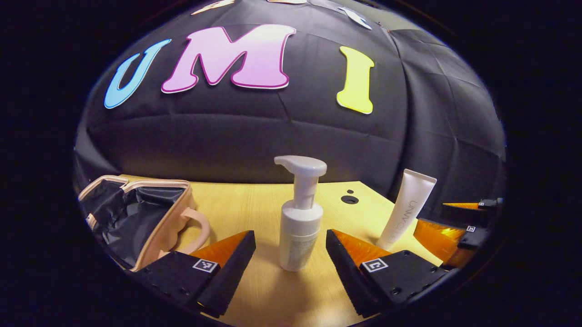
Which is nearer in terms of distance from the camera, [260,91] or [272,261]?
[272,261]

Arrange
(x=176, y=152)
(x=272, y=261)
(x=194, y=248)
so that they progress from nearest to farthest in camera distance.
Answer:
1. (x=194, y=248)
2. (x=272, y=261)
3. (x=176, y=152)

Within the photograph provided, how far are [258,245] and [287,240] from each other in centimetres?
12.8

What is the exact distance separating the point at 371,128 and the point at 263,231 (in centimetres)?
50.5

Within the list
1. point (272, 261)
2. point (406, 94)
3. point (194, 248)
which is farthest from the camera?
point (406, 94)

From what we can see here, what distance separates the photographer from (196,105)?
0.985 ft

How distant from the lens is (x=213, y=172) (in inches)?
16.63

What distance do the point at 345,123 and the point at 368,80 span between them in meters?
0.222

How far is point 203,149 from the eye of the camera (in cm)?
37.3

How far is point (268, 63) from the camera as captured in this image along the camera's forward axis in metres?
0.297

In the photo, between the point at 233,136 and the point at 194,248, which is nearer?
the point at 194,248

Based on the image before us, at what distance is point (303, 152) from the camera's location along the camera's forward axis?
1.506 feet

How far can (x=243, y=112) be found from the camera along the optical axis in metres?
0.352

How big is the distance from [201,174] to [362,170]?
600 mm

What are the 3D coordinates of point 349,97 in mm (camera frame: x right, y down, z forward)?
(179, -252, 401)

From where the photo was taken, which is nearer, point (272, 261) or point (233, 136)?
point (272, 261)

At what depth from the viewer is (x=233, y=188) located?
430 millimetres

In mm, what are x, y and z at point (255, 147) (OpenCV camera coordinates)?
(-111, -63, 413)

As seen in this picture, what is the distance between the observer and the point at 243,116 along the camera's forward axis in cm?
35.9

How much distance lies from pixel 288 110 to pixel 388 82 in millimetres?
455

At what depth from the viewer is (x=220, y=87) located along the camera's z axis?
11.72 inches

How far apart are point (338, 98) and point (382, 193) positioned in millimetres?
579

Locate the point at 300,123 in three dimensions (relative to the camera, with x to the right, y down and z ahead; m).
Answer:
(0.018, -0.139, 0.407)
